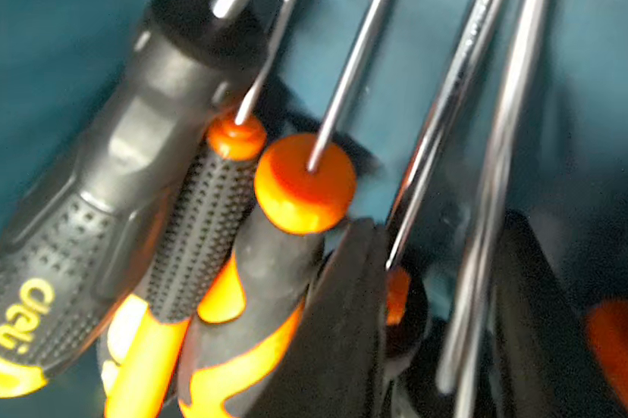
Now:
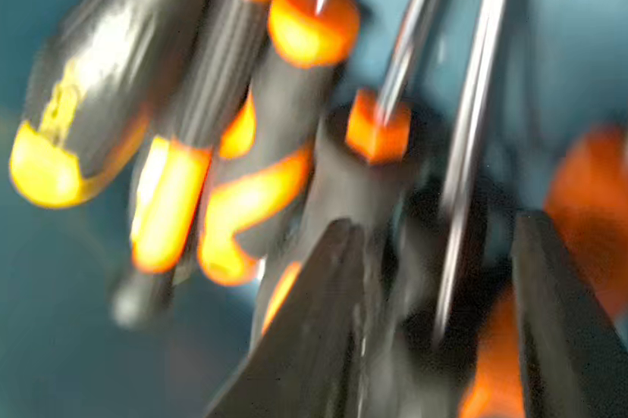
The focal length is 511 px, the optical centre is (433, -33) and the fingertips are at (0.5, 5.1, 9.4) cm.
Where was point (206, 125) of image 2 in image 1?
[185, 295]
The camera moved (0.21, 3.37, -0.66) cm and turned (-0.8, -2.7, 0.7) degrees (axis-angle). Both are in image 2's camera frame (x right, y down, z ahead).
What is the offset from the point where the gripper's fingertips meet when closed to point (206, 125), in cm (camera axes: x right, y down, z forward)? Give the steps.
Same point in image 1: (185, 295)
Lens distortion: small
Corrected for the turn = (185, 295) rotated by (0.8, 2.7, -0.7) degrees = (220, 281)
Shift in y = 281 - 125 = 156 px
Pixels from centre = 281 - (-33) = 314 px
Depth = (focal length × move down - pixels from centre × move ahead) / shift = (511 × 3.37 - 314 × (-0.66)) / 156 = (1722.07 - (-207.24)) / 156 = 1929.31 / 156 = 12.4 cm
Right of the camera ≈ -5.5 cm
Down from the camera ≈ 3.6 cm
From the fingertips = (right, down, depth) - fingertips = (-5.5, 3.6, 12.4) - (0.5, 5.1, 9.4) = (-6.0, -1.5, 3.0) cm
Is that point where the fingertips would close? no
